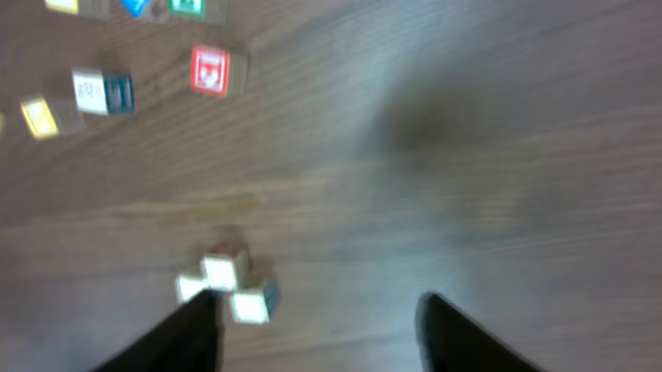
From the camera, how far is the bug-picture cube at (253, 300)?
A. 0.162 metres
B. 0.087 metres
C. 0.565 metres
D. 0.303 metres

D

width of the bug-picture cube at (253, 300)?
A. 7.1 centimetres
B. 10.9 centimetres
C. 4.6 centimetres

C

